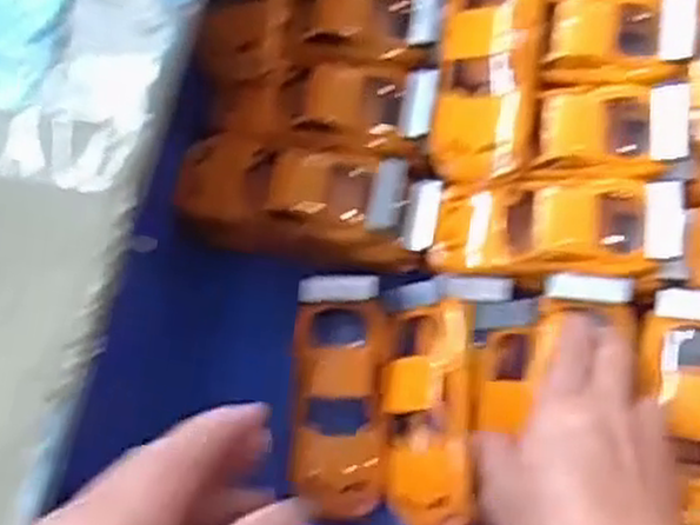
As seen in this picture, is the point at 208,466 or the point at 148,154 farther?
the point at 148,154

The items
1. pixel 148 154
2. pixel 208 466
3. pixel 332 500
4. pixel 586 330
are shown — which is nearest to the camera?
pixel 208 466

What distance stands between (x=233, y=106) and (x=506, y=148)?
16.5 cm

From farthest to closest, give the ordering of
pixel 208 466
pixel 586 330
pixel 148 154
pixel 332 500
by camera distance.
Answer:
pixel 332 500
pixel 586 330
pixel 148 154
pixel 208 466

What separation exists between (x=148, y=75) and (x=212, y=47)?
0.599ft

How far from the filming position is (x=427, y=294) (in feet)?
1.706

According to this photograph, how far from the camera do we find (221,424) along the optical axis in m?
0.299

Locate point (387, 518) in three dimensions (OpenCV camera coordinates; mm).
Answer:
(21, 144, 528)

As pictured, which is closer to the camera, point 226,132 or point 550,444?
point 550,444

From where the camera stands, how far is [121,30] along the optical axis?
377 mm

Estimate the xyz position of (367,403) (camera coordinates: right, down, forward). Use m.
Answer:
(0.010, 0.080, 0.530)

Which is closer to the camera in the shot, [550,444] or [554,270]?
[550,444]

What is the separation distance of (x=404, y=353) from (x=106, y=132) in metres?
0.240

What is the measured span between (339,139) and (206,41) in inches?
3.80

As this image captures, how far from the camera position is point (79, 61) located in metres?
0.373

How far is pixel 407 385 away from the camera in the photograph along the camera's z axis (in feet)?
1.676

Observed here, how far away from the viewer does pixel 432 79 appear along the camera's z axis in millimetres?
539

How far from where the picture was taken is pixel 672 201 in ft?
1.590

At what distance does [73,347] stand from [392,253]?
0.247 metres

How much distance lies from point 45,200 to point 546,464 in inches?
9.09

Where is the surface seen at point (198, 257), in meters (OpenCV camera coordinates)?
(-0.085, -0.003, 0.523)

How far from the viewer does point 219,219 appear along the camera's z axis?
525 mm

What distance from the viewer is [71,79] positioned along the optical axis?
0.372 metres
